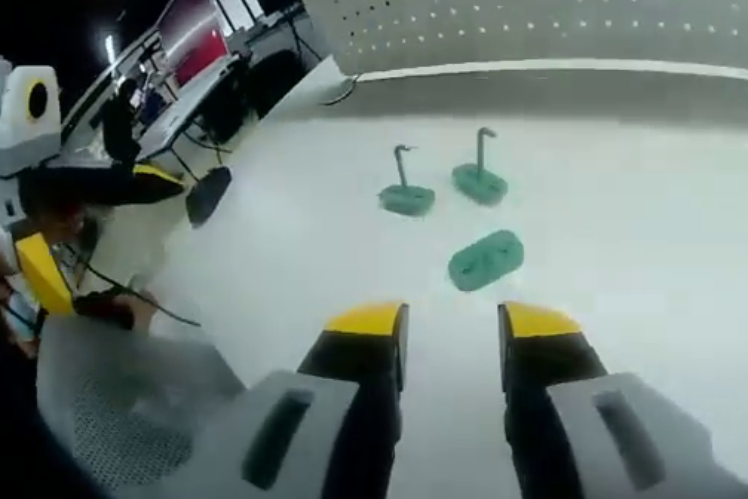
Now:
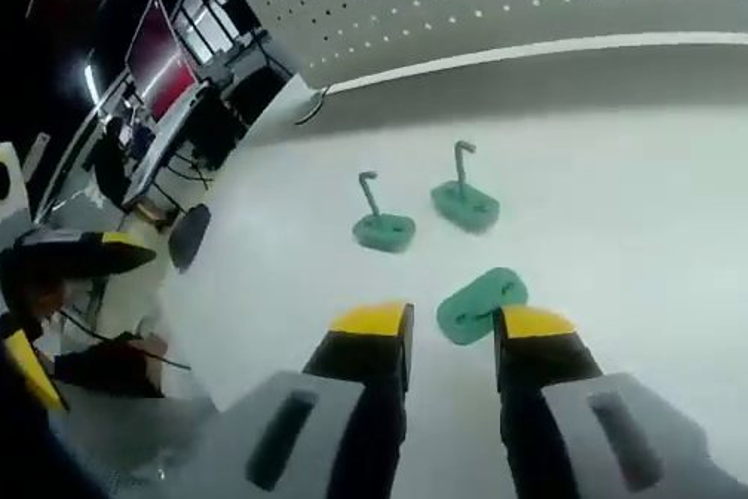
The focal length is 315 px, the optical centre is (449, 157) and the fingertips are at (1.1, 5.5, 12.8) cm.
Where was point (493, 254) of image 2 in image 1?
[500, 224]
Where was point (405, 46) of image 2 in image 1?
[437, 47]
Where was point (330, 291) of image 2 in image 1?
[347, 255]
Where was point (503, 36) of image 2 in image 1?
[525, 49]
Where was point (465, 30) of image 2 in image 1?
[492, 40]
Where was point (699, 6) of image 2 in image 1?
[698, 43]
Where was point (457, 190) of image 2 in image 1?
[475, 170]
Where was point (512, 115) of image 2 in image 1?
[529, 116]
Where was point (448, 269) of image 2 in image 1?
[460, 233]
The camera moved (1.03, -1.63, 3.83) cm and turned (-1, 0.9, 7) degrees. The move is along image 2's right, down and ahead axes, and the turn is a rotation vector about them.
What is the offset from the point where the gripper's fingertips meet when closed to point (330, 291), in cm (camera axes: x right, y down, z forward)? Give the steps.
Match in image 1: (347, 255)
Lens distortion: too large to triangulate
Depth by eye ≈ 18.3 cm
Right of the camera ≈ -7.8 cm
Down from the camera ≈ 8.9 cm
From the fingertips = (right, down, depth) − fingertips = (-7.8, 8.9, 18.3) − (1.1, 5.5, 12.8) = (-8.9, 3.4, 5.5) cm
Would the fingertips close on that exact spot? no
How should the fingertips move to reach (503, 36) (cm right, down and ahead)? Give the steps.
Match in image 1: (525, 49)
Lens distortion: small
Corrected for the turn = (525, 49) rotated by (1, -0.9, -7) degrees = (506, 35)
Shift in x = 506 − 503 = 3 px, too small to triangulate
Depth by eye ≈ 26.3 cm
Right of the camera ≈ 4.9 cm
Down from the camera ≈ -10.7 cm
From the fingertips = (right, down, depth) − fingertips = (4.9, -10.7, 26.3) − (1.1, 5.5, 12.8) = (3.8, -16.2, 13.5) cm
Would the fingertips close on that exact spot? no
